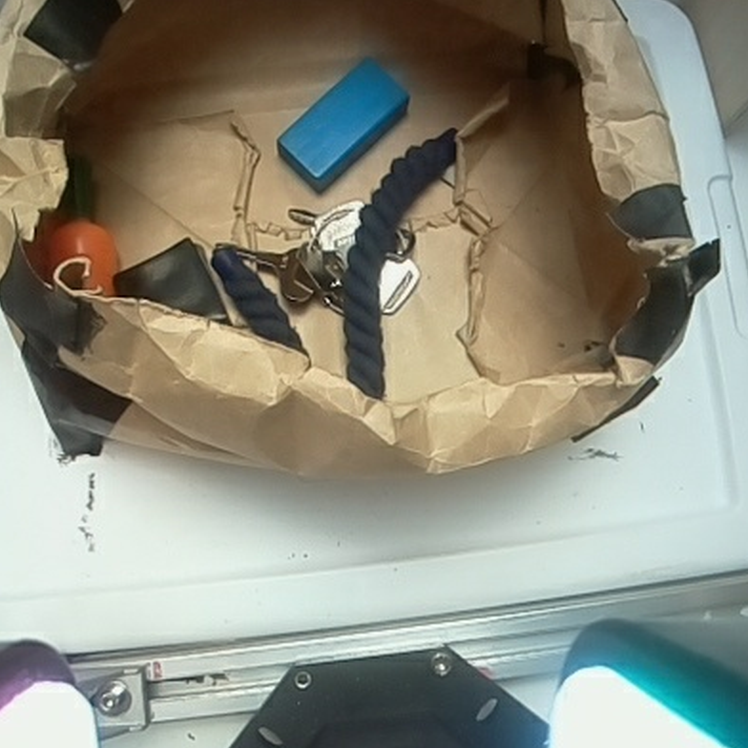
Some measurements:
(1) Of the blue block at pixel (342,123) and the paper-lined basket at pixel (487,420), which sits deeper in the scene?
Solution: Comparing the paper-lined basket at pixel (487,420) and the blue block at pixel (342,123), the more distant object is the blue block.
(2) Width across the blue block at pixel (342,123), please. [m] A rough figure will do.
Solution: Side to side, the width of the blue block at pixel (342,123) is about 0.03 m.
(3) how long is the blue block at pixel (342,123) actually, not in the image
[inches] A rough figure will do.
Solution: The object referred to as the blue block at pixel (342,123) is roughly 3 in long.
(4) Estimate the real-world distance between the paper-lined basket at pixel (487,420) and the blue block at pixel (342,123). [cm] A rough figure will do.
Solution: Measured point to point, the paper-lined basket at pixel (487,420) and the blue block at pixel (342,123) are 18 cm apart.
